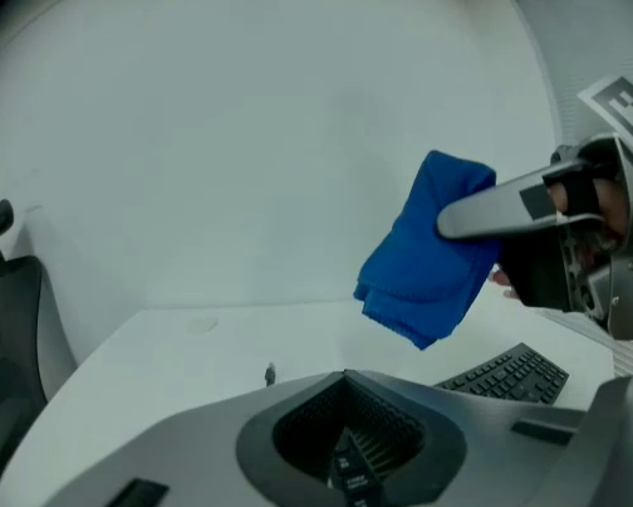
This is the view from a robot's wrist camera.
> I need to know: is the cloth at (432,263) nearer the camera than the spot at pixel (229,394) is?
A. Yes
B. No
A
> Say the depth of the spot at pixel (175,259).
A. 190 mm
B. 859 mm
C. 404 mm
C
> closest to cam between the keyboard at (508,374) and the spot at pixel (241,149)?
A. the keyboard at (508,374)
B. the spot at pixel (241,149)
A
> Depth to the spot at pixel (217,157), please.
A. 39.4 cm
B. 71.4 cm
A
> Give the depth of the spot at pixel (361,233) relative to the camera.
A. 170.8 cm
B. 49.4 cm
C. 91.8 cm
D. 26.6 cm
B
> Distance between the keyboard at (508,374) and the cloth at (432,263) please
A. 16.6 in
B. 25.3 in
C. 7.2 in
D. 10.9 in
D
